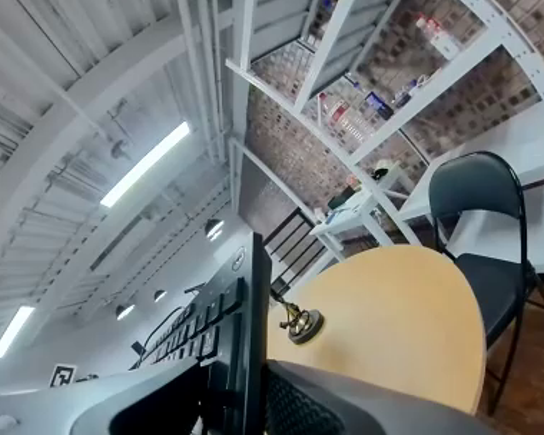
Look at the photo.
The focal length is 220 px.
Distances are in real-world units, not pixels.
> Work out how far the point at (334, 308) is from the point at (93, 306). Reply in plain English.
It comes to 545 cm.
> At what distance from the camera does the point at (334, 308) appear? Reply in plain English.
About 65 cm from the camera.
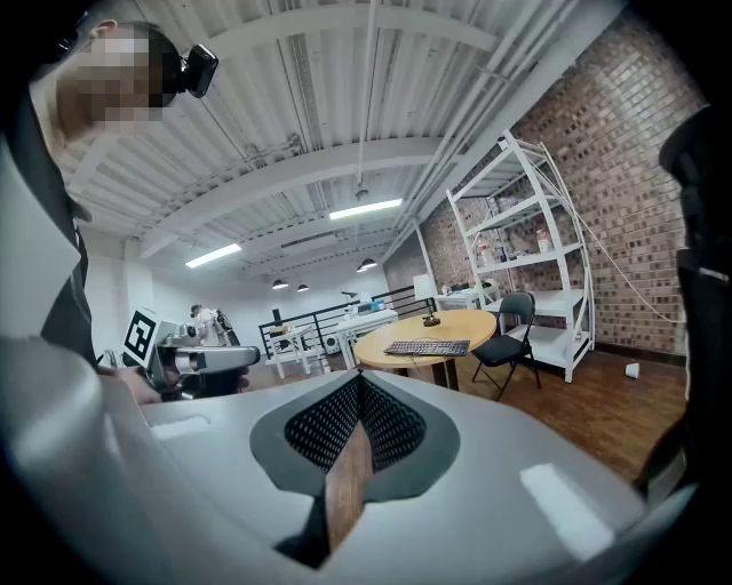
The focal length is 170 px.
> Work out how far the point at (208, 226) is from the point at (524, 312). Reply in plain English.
It comes to 451 cm.
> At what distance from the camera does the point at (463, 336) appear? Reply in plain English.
About 85 cm from the camera.
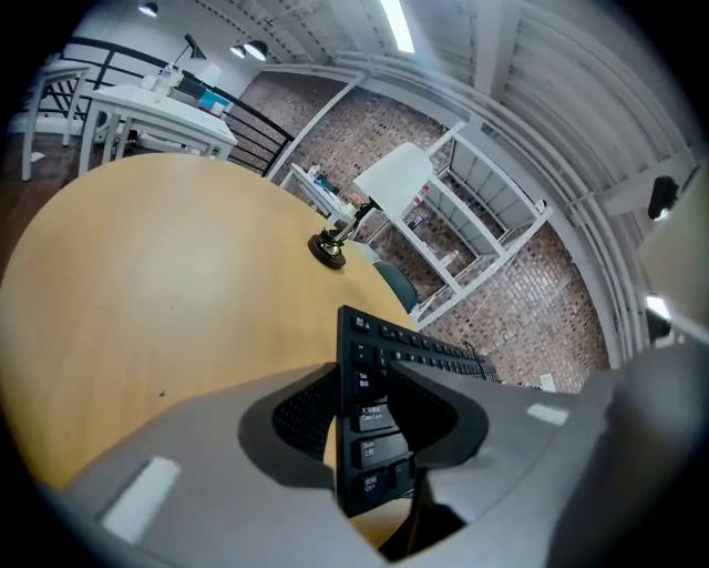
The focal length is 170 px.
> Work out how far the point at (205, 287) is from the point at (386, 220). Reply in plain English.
It comes to 195 cm.
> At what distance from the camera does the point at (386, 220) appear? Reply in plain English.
About 190 cm from the camera.
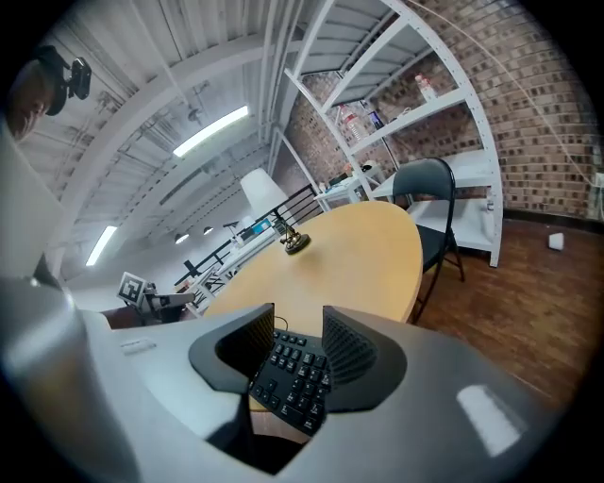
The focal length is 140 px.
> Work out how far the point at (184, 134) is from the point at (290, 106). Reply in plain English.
It comes to 198 cm.
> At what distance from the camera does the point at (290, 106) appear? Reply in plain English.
About 211 cm from the camera.
